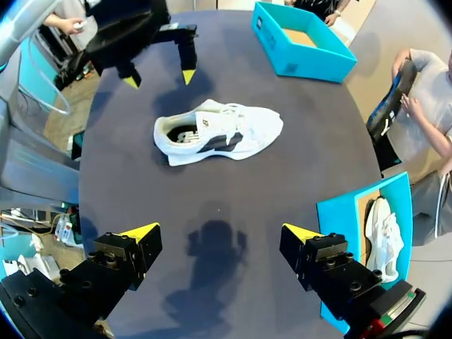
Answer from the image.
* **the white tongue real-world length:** 76 mm
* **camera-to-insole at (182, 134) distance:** 357 mm
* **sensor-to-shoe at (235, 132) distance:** 331 mm
